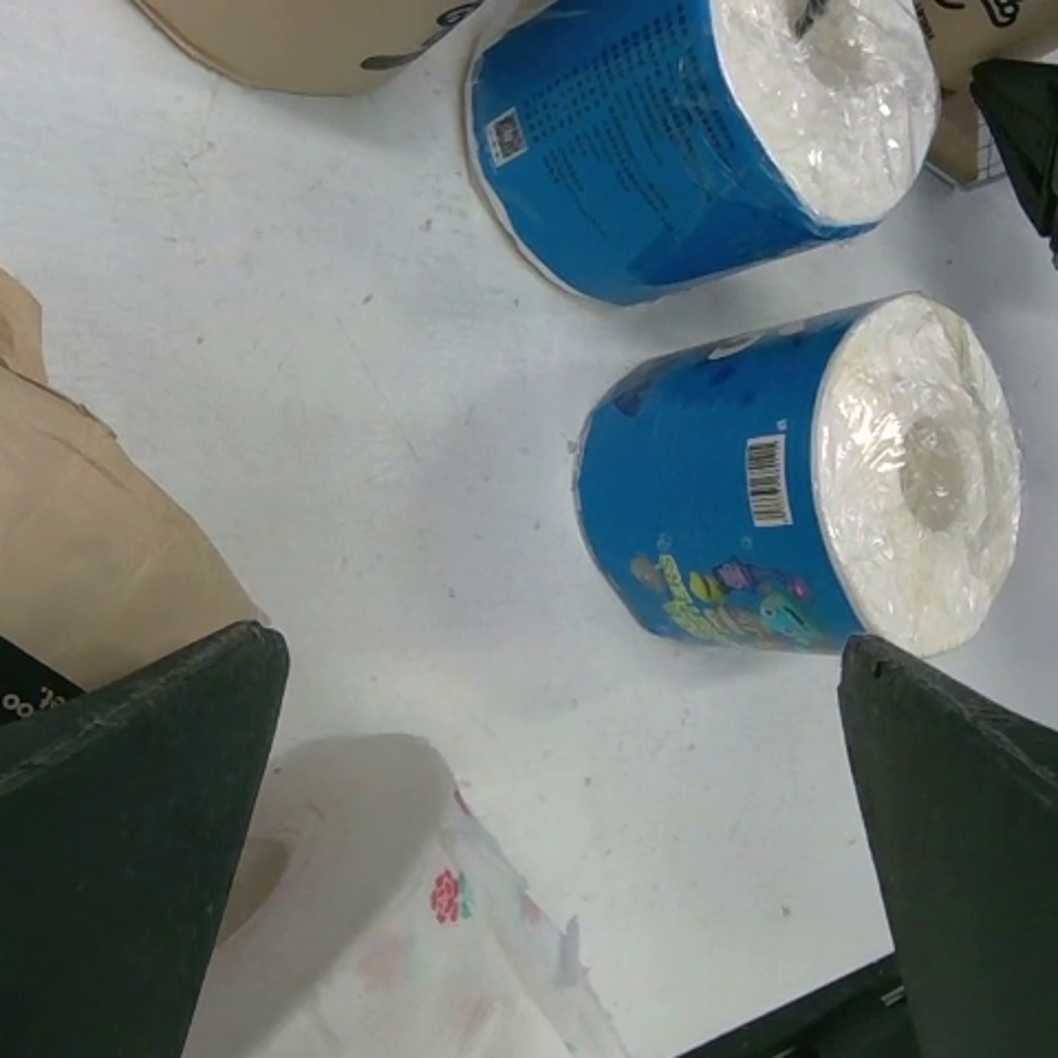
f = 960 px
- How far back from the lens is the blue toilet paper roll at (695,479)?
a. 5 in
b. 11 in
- b
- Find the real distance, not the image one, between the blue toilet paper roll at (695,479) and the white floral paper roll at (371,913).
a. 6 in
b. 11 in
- a
